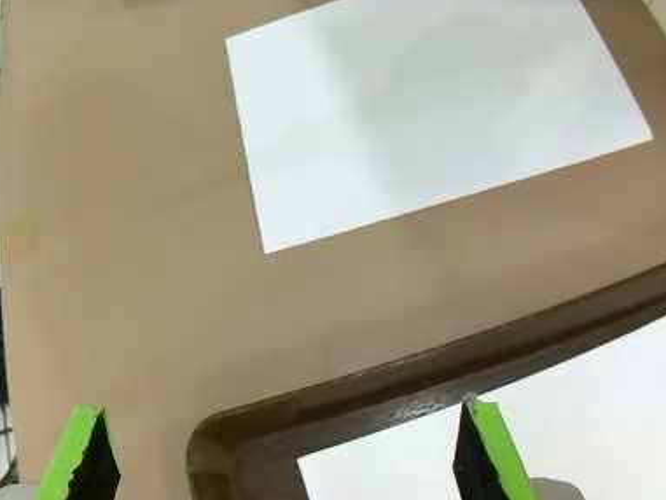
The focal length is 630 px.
The image puts the surface at <247, 25> at a depth of 21 inches.
The Euclidean distance from the surface at <207, 182> to the surface at <247, 25> measures 6 inches.
From the viewpoint of this photo, the surface at <145, 444> is 17 inches away.
The estimated depth of the surface at <448, 97> from the camera is 18 inches.
From the surface at <448, 97> to the surface at <259, 177> it is 6 inches.
A string stretched from the surface at <219, 294> to the surface at <145, 444> would measure 5 inches.
Measured from the camera, the surface at <207, 182> is 19 inches away.
The surface at <116, 430> appears at a camera distance of 17 inches.
